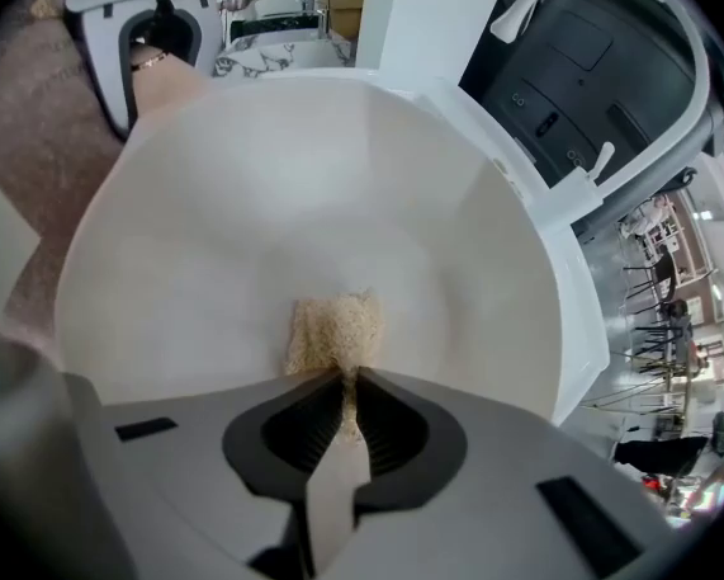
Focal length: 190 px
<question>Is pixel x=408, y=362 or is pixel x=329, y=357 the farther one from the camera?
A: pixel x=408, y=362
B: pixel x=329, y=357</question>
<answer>A</answer>
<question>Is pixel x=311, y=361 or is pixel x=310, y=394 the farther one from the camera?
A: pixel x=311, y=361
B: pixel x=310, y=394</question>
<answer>A</answer>
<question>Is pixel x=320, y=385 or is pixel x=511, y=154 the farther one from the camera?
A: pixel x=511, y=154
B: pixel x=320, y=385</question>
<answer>A</answer>
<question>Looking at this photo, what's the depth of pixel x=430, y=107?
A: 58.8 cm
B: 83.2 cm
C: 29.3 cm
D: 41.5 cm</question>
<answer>C</answer>
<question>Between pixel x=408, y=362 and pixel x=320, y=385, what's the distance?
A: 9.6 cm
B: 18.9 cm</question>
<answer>A</answer>
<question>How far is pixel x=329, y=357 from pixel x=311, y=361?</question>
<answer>1.3 cm</answer>
